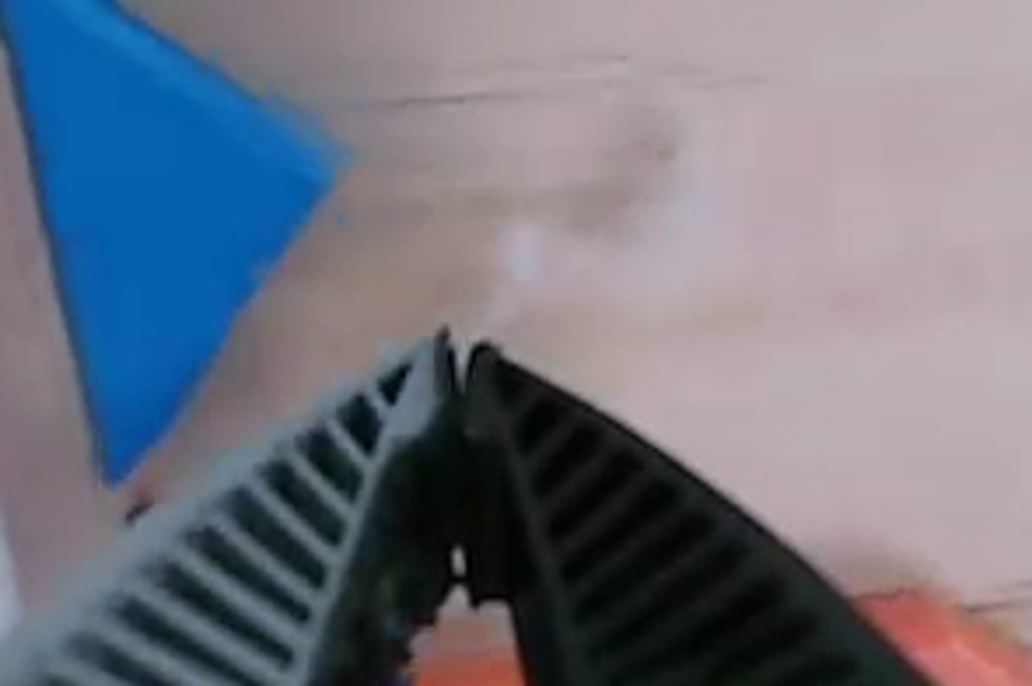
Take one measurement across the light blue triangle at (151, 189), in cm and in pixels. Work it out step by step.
True span: about 2.6 cm
Opposite edges: (45, 214), (331, 149)
Span in the image = sqrt((331 - 45)^2 + (214 - 149)^2) = 293 px
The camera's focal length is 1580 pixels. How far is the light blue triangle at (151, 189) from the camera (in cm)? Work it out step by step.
Distance from the camera = focal length * true span / span in the image = 1580 * 2.6 / 293 = 14.0 cm
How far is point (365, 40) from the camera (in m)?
0.14
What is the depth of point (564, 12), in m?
0.14
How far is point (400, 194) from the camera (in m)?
0.14
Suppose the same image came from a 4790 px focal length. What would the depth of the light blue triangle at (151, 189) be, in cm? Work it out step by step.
Distance from the camera = focal length * true span / span in the image = 4790 * 2.6 / 293 = 42.5 cm
